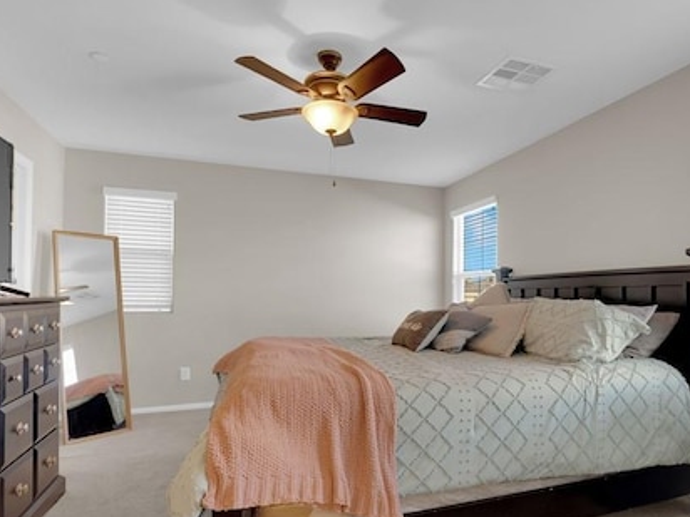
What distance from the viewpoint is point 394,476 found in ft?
4.92

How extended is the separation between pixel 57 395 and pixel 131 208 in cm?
241

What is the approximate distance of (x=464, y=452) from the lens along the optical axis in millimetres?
1603

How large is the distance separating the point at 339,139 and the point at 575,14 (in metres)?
1.49

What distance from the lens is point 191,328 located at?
474 cm

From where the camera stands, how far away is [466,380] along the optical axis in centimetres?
176

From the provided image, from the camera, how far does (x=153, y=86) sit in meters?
3.21

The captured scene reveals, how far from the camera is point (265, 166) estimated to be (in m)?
4.92

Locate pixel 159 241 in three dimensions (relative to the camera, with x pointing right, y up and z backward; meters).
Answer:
(-1.77, 0.14, -4.76)

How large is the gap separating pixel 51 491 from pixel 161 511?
1.99 ft

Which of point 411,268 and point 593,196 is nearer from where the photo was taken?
point 593,196

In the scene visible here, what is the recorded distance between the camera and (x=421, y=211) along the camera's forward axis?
5.43m

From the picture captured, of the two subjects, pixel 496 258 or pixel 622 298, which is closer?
pixel 622 298

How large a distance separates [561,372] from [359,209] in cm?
358

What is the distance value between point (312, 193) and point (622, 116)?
3125mm

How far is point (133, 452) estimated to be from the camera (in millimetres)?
3405

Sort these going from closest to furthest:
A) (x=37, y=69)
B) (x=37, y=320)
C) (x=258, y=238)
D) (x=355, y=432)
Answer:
(x=355, y=432) → (x=37, y=320) → (x=37, y=69) → (x=258, y=238)

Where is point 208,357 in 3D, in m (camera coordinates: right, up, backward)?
(-1.35, -1.02, -4.74)

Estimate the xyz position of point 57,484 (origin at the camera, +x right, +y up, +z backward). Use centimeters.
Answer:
(-154, -124, -261)

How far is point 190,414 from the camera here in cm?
447

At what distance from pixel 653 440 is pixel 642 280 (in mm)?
1105

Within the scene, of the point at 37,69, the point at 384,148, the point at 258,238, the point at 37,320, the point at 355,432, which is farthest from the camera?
the point at 258,238

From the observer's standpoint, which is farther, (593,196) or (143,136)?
(143,136)
